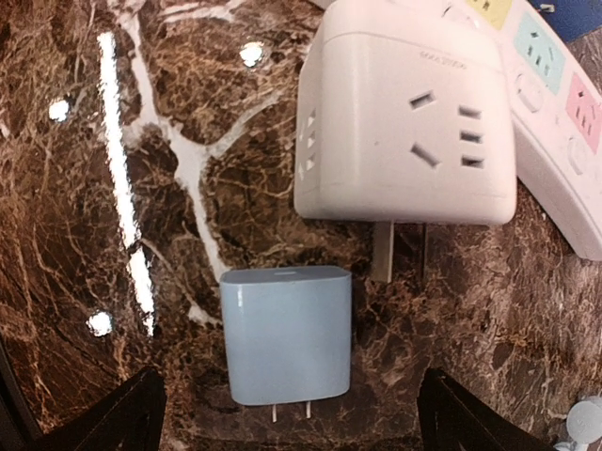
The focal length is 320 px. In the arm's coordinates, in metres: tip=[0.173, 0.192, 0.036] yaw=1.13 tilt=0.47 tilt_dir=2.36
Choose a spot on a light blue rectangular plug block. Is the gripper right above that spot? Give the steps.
Light blue rectangular plug block: pixel (287, 315)
Spot straight below the gripper: (293, 389)
Error right in the image ≈ -0.002 m
Error up in the image ≈ 0.026 m
Image right, in the arm's axes = (cos(yaw), sin(yaw)) = (cos(1.13), sin(1.13)) = (0.427, 0.904)
Image up, in the arm's axes = (-sin(yaw), cos(yaw)) = (-0.904, 0.427)
Move = error right × image right + error up × image up = -0.002 × (0.427, 0.904) + 0.026 × (-0.904, 0.427) = (-0.024, 0.009) m
New position = tip + move = (0.173, 0.192) + (-0.024, 0.009) = (0.149, 0.201) m
Distance to move = √((-0.024)² + 0.009²) = 0.026 m
Lined up (within 0.02 m)? 0.026 ≥ 0.02, so no
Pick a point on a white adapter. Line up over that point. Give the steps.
White adapter: pixel (406, 136)
Spot straight below the gripper: (293, 389)
Error right in the image ≈ 0.021 m
Error up in the image ≈ 0.071 m
Image right, in the arm's axes = (cos(yaw), sin(yaw)) = (cos(1.13), sin(1.13)) = (0.427, 0.904)
Image up, in the arm's axes = (-sin(yaw), cos(yaw)) = (-0.904, 0.427)
Move = error right × image right + error up × image up = 0.021 × (0.427, 0.904) + 0.071 × (-0.904, 0.427) = (-0.055, 0.049) m
New position = tip + move = (0.173, 0.192) + (-0.055, 0.049) = (0.118, 0.241) m
Distance to move = √((-0.055)² + 0.049²) = 0.074 m
Lined up before the move (within 0.02 m)? 0.074 ≥ 0.02, so no
